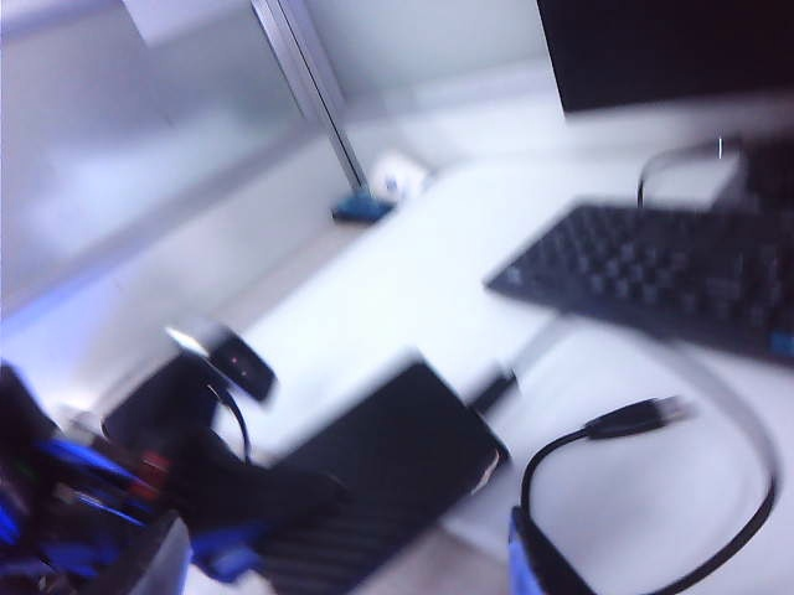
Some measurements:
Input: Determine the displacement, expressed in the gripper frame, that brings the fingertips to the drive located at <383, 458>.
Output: 2 mm to the left, 110 mm down and 113 mm forward
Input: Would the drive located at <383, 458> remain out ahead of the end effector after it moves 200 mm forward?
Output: no
